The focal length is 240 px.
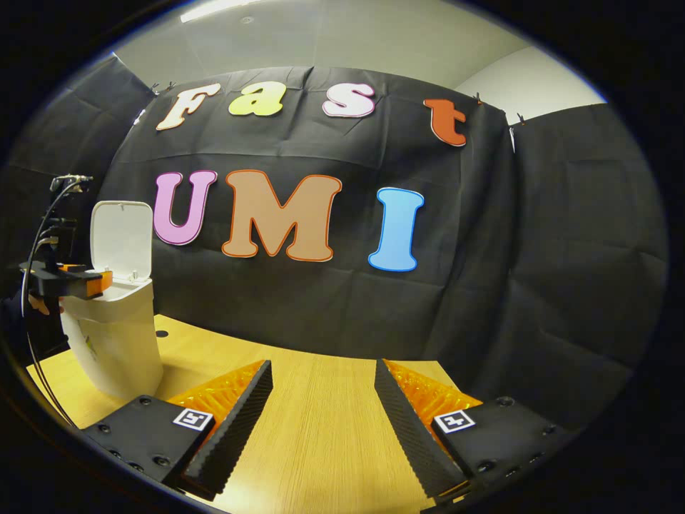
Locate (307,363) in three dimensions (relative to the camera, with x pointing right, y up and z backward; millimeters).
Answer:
(-100, -364, -642)

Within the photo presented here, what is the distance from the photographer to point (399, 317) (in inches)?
29.01

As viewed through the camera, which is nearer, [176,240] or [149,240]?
[149,240]

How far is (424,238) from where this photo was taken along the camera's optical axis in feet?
2.427

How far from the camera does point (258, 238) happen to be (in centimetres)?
70.2

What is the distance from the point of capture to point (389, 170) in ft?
2.376

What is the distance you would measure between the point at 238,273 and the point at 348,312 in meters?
0.383

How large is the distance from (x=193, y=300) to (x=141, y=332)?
440 millimetres

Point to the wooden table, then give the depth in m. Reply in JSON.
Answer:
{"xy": [315, 435], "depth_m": 0.329}

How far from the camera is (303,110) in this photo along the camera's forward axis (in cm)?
70.6

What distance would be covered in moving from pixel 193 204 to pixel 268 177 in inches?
11.43

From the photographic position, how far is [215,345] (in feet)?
2.049

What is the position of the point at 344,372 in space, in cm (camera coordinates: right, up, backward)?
(1.4, -38.5, -62.4)

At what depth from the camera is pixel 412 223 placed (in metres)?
0.728

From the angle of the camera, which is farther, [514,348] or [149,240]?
[514,348]

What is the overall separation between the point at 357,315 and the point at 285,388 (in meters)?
0.345

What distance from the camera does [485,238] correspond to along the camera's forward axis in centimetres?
74.4

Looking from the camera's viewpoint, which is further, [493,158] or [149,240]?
[493,158]
